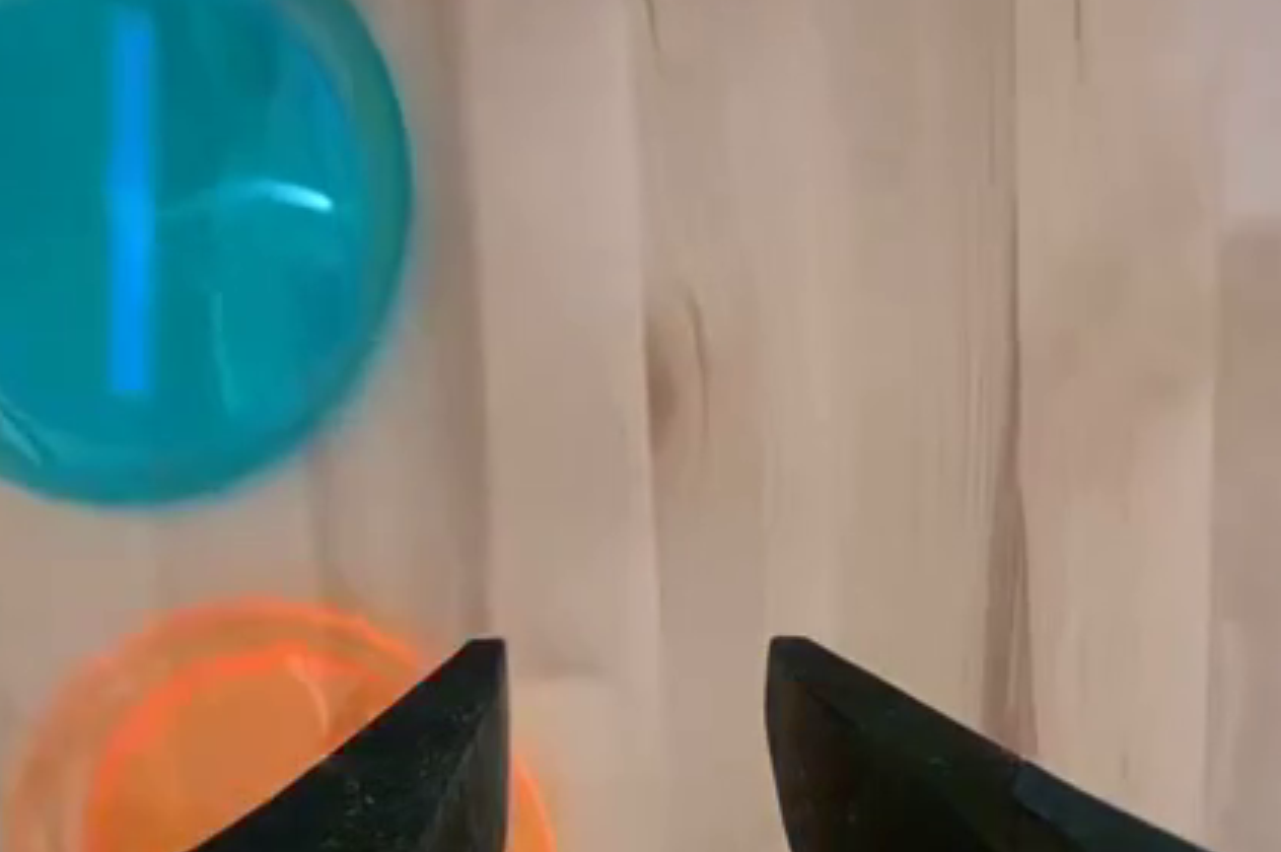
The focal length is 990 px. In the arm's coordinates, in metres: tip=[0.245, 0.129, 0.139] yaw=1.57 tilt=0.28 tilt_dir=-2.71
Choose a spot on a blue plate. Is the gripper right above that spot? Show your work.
Blue plate: pixel (120, 190)
Going straight down, the gripper lands at: (668, 513)
Gap right in the picture ~ -0.145 m
Gap up in the picture ~ 0.085 m
Picture right, in the arm's axes = (cos(yaw), sin(yaw)) = (cos(1.57), sin(1.57)) = (0.001, 1.000)
Picture up, in the arm's axes = (-sin(yaw), cos(yaw)) = (-1.000, 0.001)
Move = gap right * picture right + gap up * picture up = -0.145 * (0.001, 1.000) + 0.085 * (-1.000, 0.001) = (-0.085, -0.145) m
Goal = tip + move = (0.245, 0.129) + (-0.085, -0.145) = (0.160, -0.016) m
Length of the move = sqrt((-0.085)**2 + (-0.145)**2) = 0.168 m
Lined up (within 0.02 m)? 0.168 >= 0.02, so no
